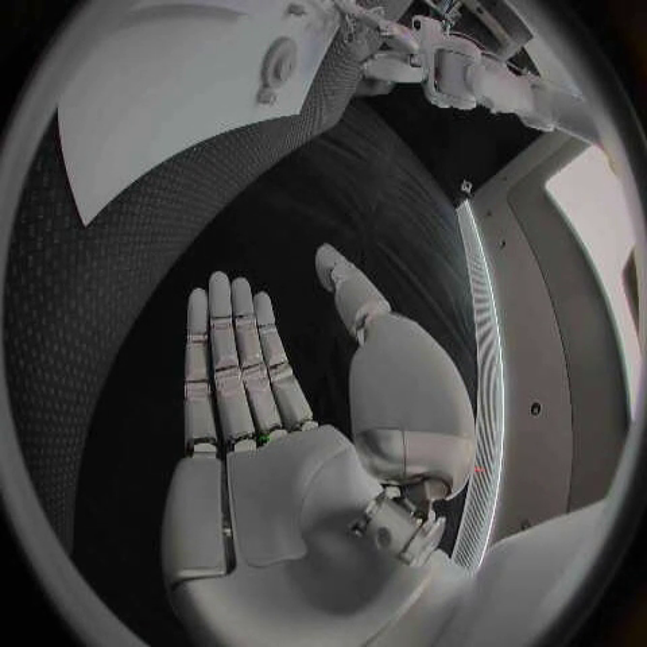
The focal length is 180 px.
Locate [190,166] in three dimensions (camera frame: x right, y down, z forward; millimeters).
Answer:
(-145, -143, 146)

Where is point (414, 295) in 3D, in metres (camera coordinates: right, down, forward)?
(0.559, -0.130, 0.970)

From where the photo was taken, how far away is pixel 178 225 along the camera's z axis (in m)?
0.184

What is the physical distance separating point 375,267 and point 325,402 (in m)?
0.590

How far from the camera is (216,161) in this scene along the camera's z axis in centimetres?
18.2

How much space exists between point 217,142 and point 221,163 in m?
0.037

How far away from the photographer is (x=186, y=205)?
179mm

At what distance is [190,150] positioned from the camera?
0.131 m

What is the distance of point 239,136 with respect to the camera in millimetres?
191

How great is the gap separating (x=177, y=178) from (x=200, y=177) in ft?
0.133

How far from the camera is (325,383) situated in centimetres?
59.2

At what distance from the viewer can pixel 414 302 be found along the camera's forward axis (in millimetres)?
949

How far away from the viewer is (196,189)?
0.178 m

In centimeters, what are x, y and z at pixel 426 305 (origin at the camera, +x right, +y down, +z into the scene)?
(66.8, -9.1, 100.7)

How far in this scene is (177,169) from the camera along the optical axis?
0.428 feet
